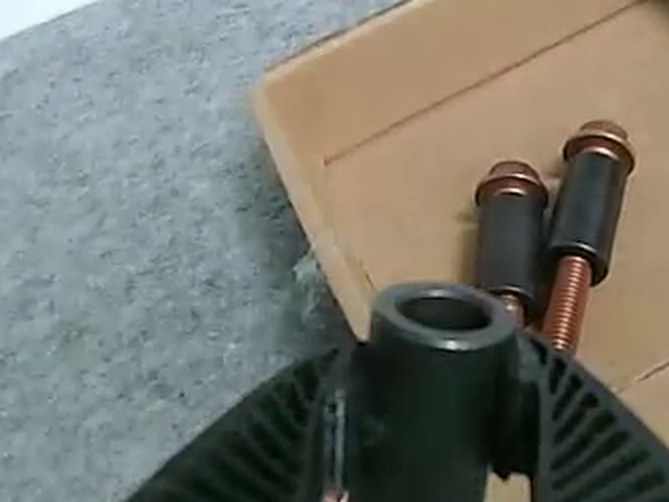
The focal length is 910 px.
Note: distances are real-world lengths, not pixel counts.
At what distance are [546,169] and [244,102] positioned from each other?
0.13m

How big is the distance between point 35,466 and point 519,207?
0.485ft

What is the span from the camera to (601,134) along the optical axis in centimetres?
24.7

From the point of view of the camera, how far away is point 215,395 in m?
0.26

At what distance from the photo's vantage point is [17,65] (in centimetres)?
43.2

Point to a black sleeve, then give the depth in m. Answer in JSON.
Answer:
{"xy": [424, 417], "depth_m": 0.116}

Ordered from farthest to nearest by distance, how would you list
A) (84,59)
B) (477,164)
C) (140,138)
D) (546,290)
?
(84,59) → (140,138) → (477,164) → (546,290)

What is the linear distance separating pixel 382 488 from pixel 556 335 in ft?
0.34

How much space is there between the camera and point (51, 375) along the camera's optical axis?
0.29 m

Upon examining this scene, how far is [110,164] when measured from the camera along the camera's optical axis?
35.4 cm

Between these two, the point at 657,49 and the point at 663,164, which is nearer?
the point at 663,164

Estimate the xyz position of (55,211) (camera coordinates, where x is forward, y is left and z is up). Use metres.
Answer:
(0.345, 0.098, 0.015)

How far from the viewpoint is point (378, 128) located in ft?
0.99

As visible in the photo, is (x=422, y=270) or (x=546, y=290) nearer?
(x=546, y=290)

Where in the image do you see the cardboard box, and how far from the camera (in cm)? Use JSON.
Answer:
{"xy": [416, 65], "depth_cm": 29.3}

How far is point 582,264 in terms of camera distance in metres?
0.23

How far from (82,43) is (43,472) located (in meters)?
0.22

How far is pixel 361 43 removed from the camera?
283mm

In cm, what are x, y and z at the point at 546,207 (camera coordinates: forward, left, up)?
(25.3, -5.9, 1.2)
